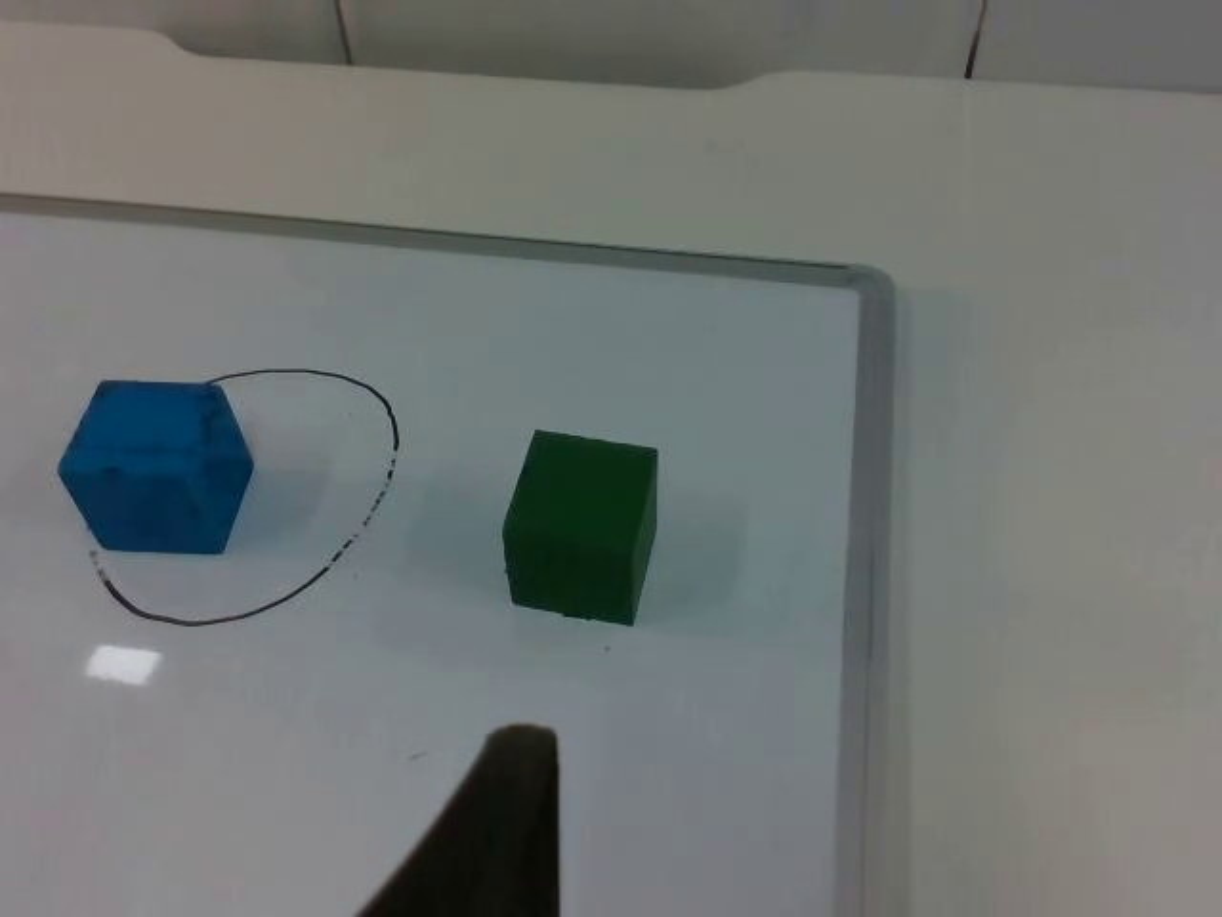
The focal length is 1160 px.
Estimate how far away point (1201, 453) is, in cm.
48.9
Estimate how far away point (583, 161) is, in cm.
64.7
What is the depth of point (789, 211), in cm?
61.1
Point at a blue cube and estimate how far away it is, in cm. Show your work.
Pixel: (159, 469)
Edge pixels: (60, 464), (252, 469)
Size in the image = √((252 − 60)² + (469 − 464)²) = 192 px
Actual size ≈ 7.6 cm
Distance from the camera = focal length × actual size / size in the image = 1160 × 7.6 / 192 = 45.9 cm
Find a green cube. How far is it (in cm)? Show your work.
Pixel: (583, 526)
Edge pixels: (565, 616), (594, 437)
Size in the image = √((594 − 565)² + (616 − 437)²) = 181 px
Actual size ≈ 6.9 cm
Distance from the camera = focal length × actual size / size in the image = 1160 × 6.9 / 181 = 44.2 cm
